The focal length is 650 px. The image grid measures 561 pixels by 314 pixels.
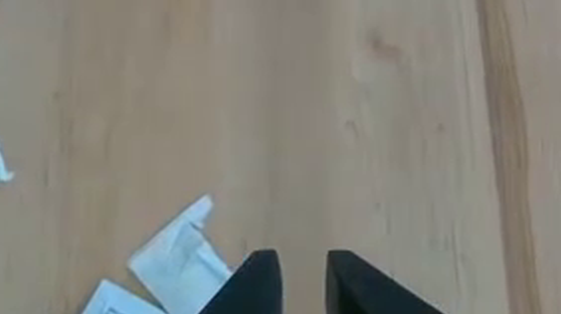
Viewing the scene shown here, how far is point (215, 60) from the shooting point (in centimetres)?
20.2

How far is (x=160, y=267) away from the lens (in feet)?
0.609

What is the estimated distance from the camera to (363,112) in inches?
8.03

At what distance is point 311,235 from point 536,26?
103mm

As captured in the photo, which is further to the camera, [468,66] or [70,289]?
[468,66]

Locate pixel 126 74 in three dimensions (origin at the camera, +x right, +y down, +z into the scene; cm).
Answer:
(-4.7, -2.5, 19.8)

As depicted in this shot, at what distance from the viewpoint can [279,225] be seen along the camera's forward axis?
0.193 m

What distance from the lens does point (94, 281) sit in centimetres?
18.3

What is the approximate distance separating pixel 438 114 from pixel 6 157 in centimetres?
13.2

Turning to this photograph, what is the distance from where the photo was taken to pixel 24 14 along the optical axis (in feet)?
0.651

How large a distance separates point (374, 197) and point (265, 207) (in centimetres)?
3.4

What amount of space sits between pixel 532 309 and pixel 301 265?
71mm

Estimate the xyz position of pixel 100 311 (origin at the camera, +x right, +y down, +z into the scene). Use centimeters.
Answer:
(-5.1, 4.4, 18.1)

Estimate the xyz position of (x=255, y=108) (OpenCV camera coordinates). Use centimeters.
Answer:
(-0.8, -1.5, 20.0)

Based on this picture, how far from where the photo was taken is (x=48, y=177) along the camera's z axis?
7.41 inches

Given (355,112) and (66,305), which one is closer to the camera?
(66,305)

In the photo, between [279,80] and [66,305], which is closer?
[66,305]

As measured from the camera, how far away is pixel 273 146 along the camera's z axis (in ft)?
0.651

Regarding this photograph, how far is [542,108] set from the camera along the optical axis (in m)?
0.211

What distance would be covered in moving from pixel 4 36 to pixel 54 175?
4.7cm
